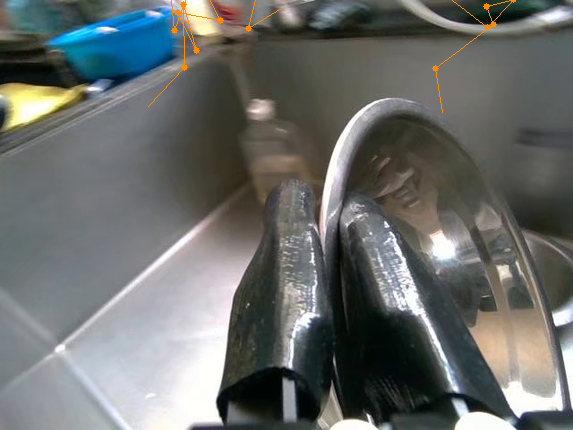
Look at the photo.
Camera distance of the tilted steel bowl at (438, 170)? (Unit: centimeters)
16.9 centimeters.
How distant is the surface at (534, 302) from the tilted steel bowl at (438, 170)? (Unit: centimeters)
8.3 centimeters.
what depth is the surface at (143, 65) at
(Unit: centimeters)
47.2 centimeters.
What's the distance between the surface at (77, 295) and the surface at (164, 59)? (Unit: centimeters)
32.3 centimeters.
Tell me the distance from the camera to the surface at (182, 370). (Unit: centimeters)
35.8 centimeters.
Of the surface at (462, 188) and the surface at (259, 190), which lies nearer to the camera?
The surface at (462, 188).
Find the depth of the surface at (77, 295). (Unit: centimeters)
41.4 centimeters.
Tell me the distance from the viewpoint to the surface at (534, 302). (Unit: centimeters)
17.6 centimeters.
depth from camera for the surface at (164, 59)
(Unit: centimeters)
48.7 centimeters.
